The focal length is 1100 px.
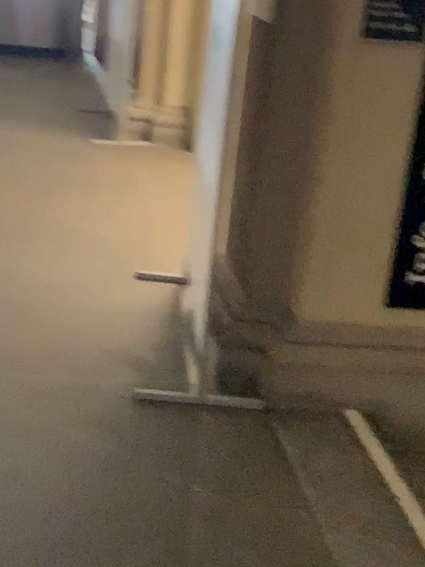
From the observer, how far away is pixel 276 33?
11.5 ft

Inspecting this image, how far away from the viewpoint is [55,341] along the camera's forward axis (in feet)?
12.8

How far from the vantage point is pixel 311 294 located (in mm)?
3607

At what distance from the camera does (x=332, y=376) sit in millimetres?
3577

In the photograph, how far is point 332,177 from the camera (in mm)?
3464

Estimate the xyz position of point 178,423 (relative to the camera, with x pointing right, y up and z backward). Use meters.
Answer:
(-0.10, -0.43, -3.38)

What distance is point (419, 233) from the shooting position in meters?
3.53

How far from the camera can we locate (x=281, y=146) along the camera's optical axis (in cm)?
359

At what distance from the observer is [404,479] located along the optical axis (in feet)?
11.4

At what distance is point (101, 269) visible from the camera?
4.71 m
